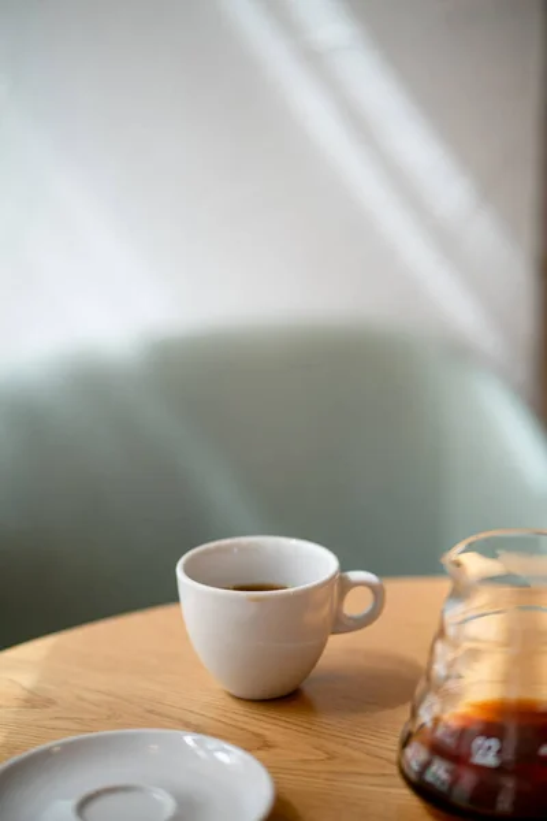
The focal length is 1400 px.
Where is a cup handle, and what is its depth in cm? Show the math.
Pixel: (365, 615)
Opposite edges: (346, 631), (368, 574)
Span in the image = sqrt((368 - 346)^2 + (631 - 574)^2) = 61 px
Physical span ≈ 3.3 cm
Depth = focal length * physical span / span in the image = 1400 * 3.3 / 61 = 75.7 cm
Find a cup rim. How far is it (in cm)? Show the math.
Pixel: (248, 545)
Opposite edges: (177, 565), (339, 567)
Span in the image = sqrt((339 - 177)^2 + (567 - 565)^2) = 162 px
Physical span ≈ 8.9 cm
Depth = focal length * physical span / span in the image = 1400 * 8.9 / 162 = 76.9 cm
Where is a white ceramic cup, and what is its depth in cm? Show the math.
Pixel: (270, 616)
Opposite edges: (185, 619), (382, 597)
Span in the image = sqrt((382 - 185)^2 + (619 - 597)^2) = 198 px
Physical span ≈ 10.0 cm
Depth = focal length * physical span / span in the image = 1400 * 10.0 / 198 = 70.7 cm
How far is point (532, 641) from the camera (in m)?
0.62
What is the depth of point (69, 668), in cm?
75.6
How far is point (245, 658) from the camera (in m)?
0.70
